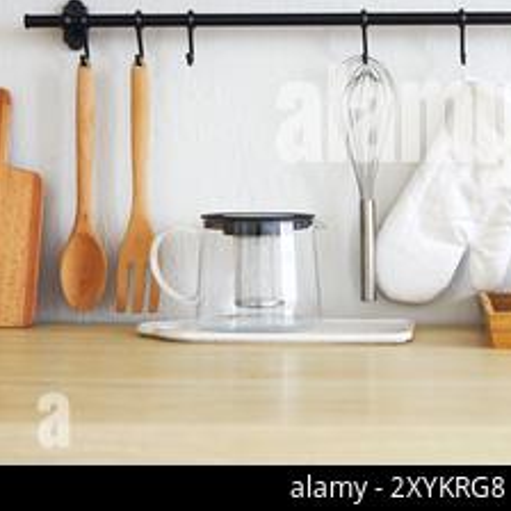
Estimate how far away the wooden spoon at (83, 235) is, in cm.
117.5
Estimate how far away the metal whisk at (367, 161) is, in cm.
120.6
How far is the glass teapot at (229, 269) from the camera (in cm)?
111.4
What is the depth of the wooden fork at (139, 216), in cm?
117.3
